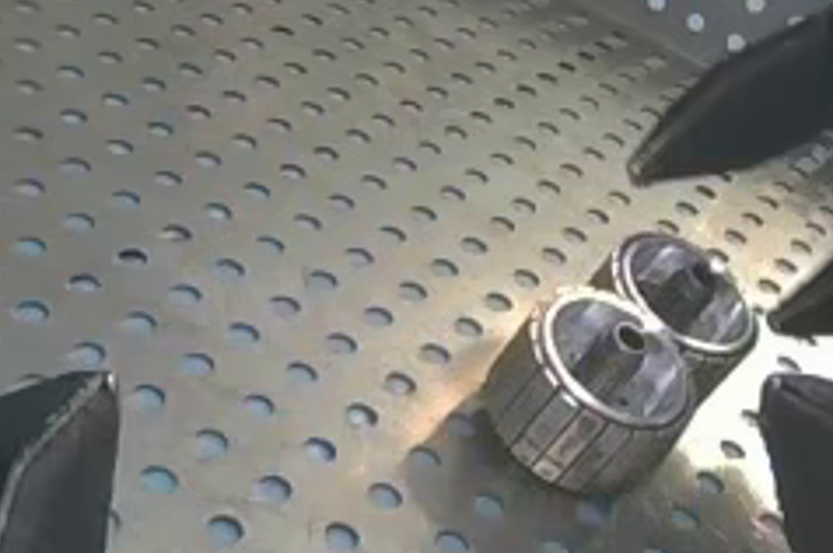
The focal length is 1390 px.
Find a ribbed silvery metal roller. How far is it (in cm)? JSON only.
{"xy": [586, 393], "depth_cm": 24.6}
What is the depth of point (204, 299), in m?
0.27
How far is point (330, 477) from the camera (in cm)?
24.4
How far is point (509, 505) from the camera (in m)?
0.25
